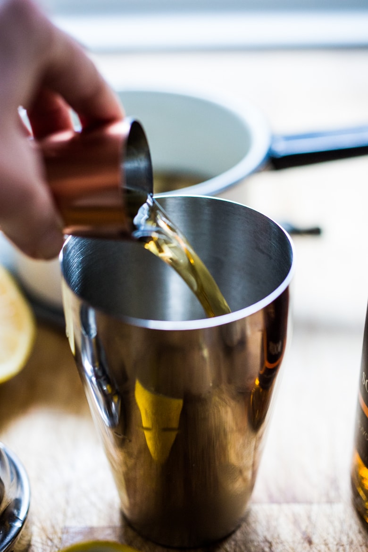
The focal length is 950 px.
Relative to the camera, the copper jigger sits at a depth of 0.351 meters.
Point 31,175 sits 0.344 meters from the camera.
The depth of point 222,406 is 0.369 meters.
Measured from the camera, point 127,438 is 0.383 meters away.
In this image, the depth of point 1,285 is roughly 0.519 meters.
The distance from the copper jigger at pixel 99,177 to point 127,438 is 0.107 meters.
